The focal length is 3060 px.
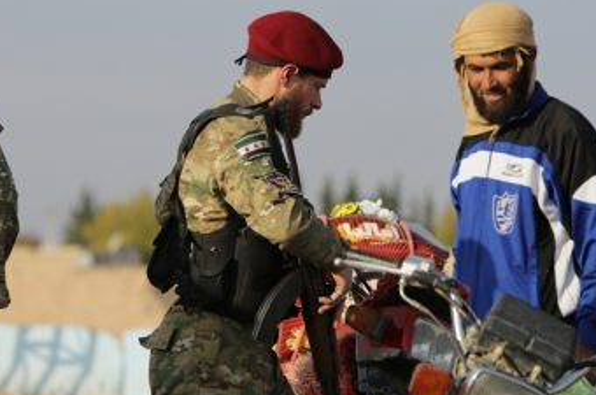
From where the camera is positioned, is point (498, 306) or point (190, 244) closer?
point (498, 306)

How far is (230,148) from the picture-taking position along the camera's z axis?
9527 mm

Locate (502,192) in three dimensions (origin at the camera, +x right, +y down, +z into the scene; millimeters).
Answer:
(691, -18, 10343)

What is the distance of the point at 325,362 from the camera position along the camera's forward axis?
410 inches

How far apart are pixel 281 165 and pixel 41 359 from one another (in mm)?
31722

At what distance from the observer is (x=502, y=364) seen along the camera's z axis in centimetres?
782

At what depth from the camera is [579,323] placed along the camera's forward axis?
1006 centimetres

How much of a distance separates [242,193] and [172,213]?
515 millimetres

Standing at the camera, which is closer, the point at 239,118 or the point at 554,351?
the point at 554,351

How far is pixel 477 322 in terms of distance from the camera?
7.95m

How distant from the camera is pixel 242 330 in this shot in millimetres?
9716

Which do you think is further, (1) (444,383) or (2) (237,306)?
(2) (237,306)

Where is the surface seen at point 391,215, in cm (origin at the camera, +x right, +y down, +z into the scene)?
(36, 7, 1177)

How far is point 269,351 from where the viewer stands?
388 inches

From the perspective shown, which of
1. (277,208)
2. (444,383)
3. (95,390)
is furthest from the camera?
(95,390)

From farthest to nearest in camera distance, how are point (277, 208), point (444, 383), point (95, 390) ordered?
1. point (95, 390)
2. point (277, 208)
3. point (444, 383)

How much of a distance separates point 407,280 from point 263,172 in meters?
1.36

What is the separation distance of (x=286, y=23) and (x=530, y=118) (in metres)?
1.00

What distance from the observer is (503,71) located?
10351mm

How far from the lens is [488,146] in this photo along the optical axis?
1049 cm

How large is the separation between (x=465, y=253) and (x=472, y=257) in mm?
71

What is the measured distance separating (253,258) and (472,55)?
4.06 ft

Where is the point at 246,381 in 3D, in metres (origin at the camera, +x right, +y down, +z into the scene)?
(-0.16, 0.58, 9.64)
